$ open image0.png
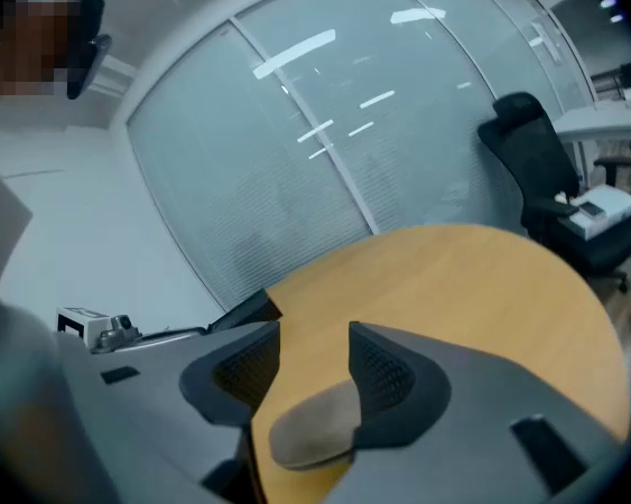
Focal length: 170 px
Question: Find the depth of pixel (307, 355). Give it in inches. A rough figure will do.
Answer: 12in

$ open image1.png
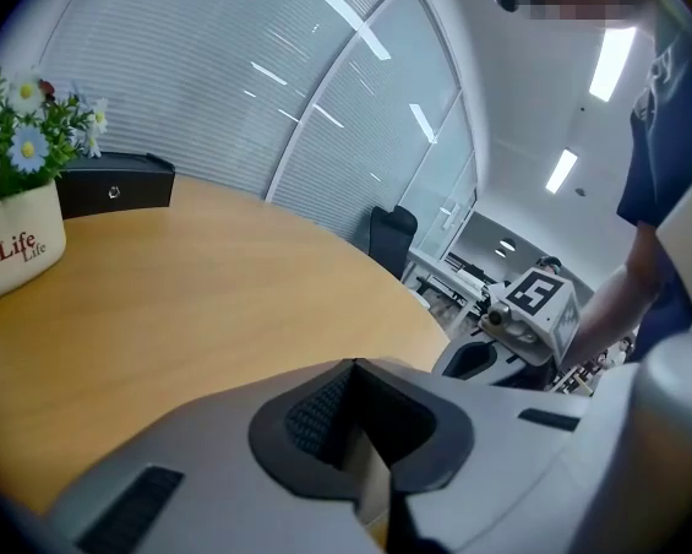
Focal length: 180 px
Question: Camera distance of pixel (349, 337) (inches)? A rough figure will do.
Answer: 10in

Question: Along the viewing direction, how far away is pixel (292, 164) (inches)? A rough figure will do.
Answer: 30in

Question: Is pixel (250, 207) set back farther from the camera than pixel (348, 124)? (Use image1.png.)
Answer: no

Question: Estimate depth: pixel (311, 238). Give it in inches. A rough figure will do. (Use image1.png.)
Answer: 22in

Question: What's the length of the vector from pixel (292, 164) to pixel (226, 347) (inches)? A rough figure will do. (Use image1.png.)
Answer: 34in

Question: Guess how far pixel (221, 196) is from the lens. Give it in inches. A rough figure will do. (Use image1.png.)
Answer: 20in

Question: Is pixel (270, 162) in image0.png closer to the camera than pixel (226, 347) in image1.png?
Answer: no

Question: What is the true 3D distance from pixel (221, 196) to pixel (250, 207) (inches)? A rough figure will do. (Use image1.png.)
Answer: 4in

